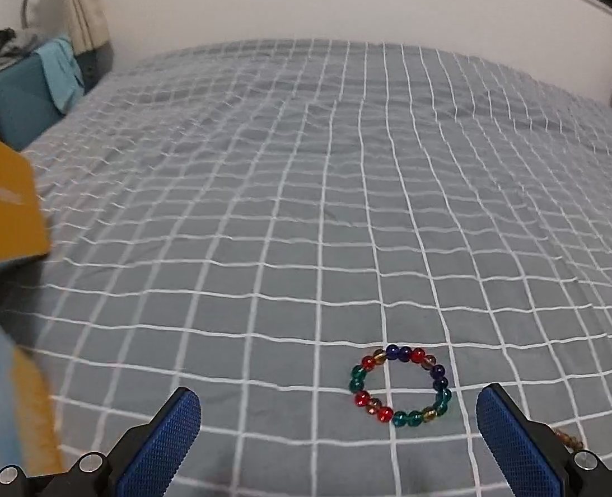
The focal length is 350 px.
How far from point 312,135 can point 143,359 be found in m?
0.431

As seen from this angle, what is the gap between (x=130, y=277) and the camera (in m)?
0.290

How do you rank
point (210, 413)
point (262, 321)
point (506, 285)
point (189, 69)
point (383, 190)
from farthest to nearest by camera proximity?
point (189, 69) → point (383, 190) → point (506, 285) → point (262, 321) → point (210, 413)

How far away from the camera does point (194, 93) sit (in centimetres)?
71.4

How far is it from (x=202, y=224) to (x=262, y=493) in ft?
0.856

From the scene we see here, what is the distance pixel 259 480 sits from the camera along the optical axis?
0.541 ft

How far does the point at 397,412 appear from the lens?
190 mm

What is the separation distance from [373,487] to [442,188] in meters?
0.360

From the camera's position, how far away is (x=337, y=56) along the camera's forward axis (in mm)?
808

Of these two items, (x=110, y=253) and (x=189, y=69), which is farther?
(x=189, y=69)

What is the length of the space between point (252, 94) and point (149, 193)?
0.387m

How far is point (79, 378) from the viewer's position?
0.209m

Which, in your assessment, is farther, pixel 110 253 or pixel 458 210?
pixel 458 210

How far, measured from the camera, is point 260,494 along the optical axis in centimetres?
15.8

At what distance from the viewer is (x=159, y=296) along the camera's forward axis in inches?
10.57

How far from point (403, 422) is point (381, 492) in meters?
0.047

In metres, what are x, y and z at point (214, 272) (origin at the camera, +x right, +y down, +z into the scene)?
(-0.079, 0.019, 0.289)

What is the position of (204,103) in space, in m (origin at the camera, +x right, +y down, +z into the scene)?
(-0.220, -0.314, 0.670)

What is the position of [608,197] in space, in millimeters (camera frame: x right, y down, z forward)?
(538, -118, 441)

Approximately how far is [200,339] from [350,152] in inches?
14.03

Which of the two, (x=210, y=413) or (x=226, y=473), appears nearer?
(x=226, y=473)

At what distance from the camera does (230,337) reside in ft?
0.785

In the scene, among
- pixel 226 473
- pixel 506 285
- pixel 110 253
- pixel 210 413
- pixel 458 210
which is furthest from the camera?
pixel 458 210
